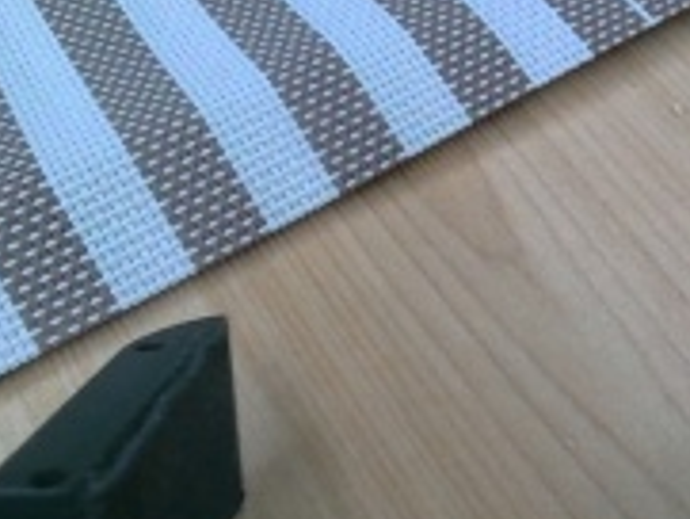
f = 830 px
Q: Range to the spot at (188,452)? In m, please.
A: About 0.078 meters.
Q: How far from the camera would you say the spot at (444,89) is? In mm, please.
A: About 133 millimeters.
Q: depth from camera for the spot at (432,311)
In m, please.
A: About 0.114 meters.
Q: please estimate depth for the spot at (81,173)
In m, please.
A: About 0.132 meters.
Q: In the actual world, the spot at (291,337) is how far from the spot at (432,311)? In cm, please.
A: About 2.0 centimeters.
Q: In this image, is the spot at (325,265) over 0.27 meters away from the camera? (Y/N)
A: N.
